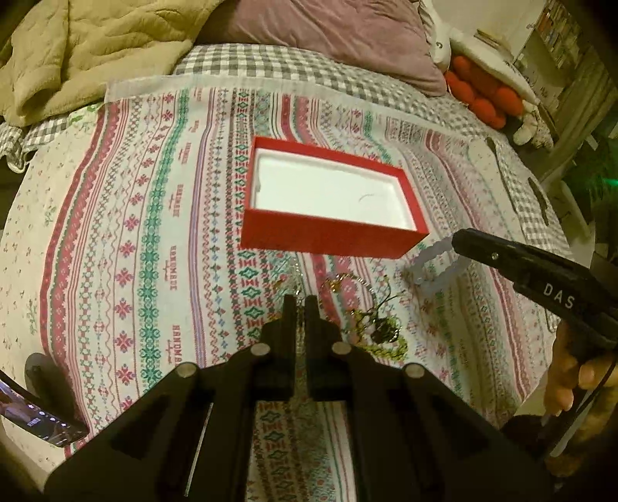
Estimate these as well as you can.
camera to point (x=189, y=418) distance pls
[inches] 1.9 inches
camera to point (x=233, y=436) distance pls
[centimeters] 4.1 centimeters
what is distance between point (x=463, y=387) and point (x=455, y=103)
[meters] 0.897 meters
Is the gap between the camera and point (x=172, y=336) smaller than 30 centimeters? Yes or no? Yes
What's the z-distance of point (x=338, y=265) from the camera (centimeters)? 23.8 centimeters
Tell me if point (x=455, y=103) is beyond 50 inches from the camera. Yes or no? No
